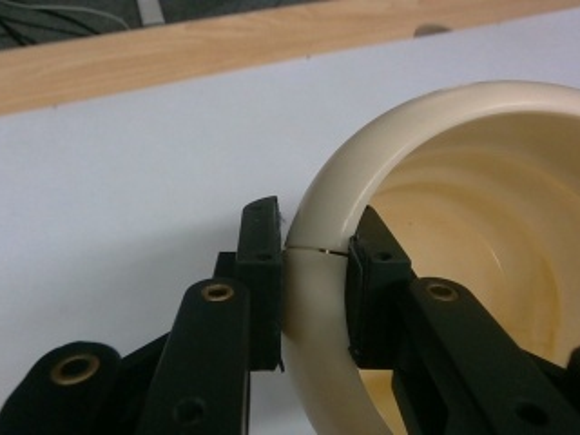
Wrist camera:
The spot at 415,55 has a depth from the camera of 14 inches.
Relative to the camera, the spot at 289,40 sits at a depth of 14 inches.
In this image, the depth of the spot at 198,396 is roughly 2 inches.
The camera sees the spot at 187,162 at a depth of 10 inches.
